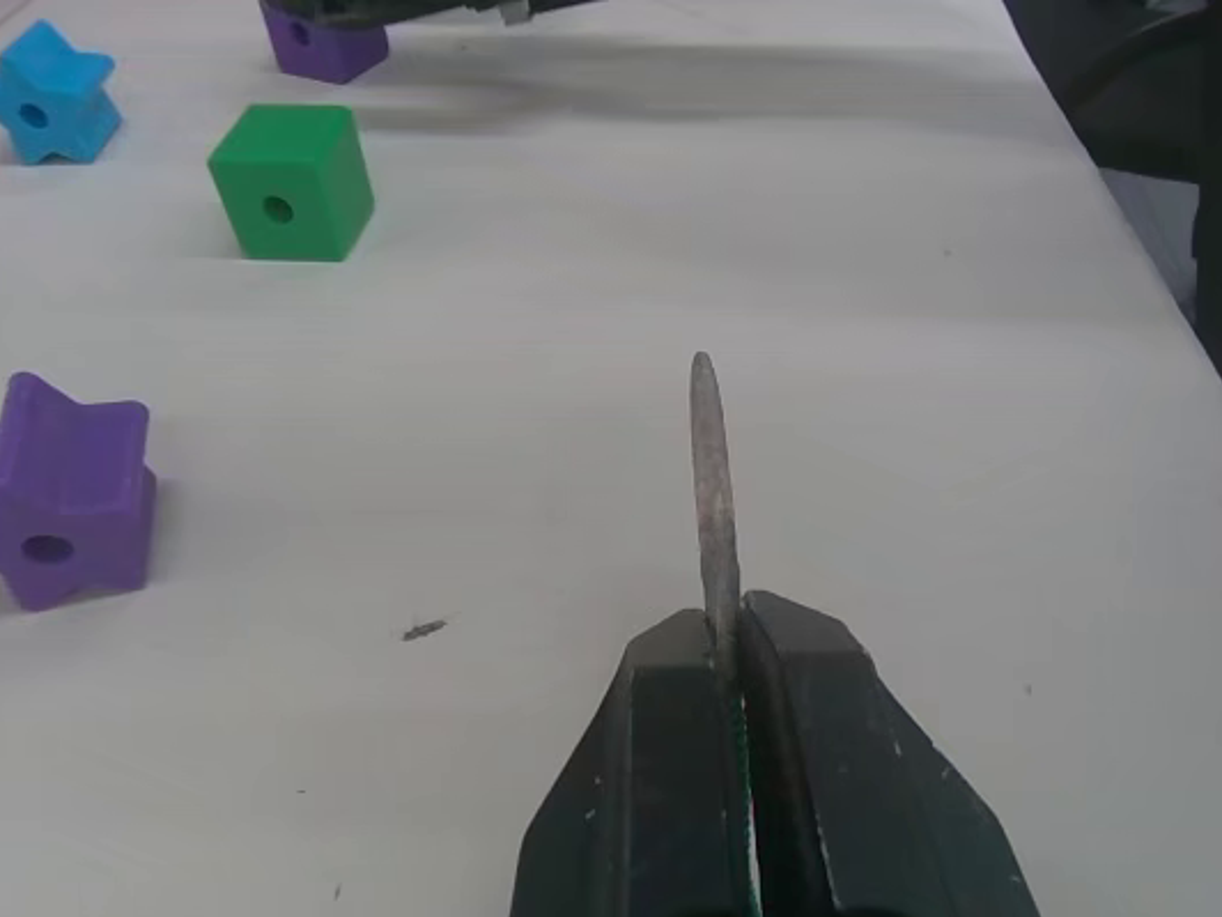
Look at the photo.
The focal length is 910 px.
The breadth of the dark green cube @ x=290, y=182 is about 1.5 in.
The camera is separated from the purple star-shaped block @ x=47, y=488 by 6.0 in.
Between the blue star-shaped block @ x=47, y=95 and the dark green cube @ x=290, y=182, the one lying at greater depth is the blue star-shaped block.
